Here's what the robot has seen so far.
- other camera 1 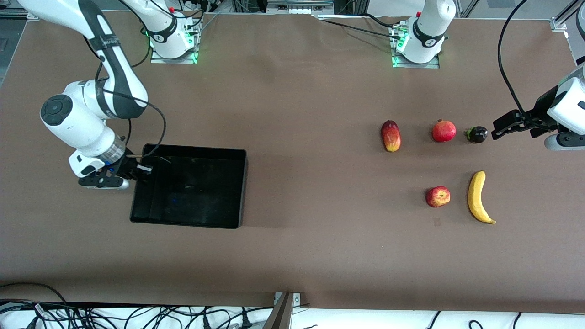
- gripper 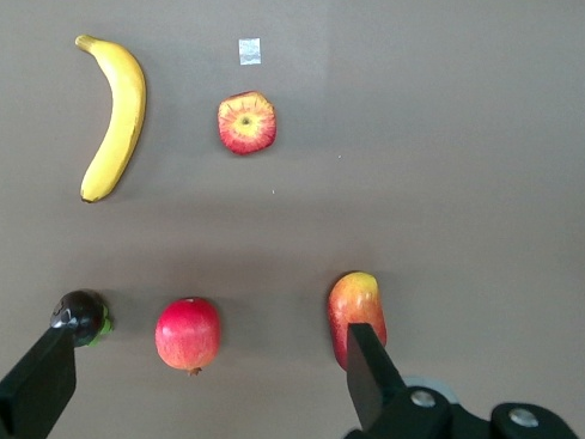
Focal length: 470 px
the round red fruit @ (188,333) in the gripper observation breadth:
0.077 metres
